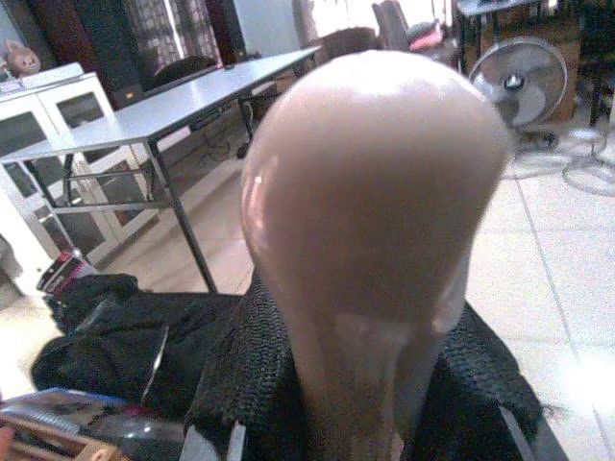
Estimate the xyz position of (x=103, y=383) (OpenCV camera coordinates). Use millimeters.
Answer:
(-385, 284, 729)

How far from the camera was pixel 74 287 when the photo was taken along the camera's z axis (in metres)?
1.161

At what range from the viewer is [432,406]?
65mm

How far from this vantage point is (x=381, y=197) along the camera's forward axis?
52 millimetres

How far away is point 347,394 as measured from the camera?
0.056m

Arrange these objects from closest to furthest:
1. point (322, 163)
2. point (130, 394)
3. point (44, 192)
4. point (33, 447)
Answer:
point (322, 163)
point (33, 447)
point (130, 394)
point (44, 192)

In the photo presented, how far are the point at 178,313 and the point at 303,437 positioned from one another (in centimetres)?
91.7

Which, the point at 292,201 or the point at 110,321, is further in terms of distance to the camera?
the point at 110,321

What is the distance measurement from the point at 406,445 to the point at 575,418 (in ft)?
3.133

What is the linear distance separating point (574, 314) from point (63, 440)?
1122 mm

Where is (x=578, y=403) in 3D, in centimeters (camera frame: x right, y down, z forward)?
(56.2, 36.1, 81.7)

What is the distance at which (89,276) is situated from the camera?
1197 millimetres

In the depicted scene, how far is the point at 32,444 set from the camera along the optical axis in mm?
501

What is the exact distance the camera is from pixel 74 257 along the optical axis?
3.949 feet

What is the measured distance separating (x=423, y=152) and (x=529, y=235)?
1.475 m

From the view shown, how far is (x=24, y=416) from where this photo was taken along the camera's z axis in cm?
55.6

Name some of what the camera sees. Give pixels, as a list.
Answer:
- broom handle (374, 220)

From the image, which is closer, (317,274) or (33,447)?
(317,274)
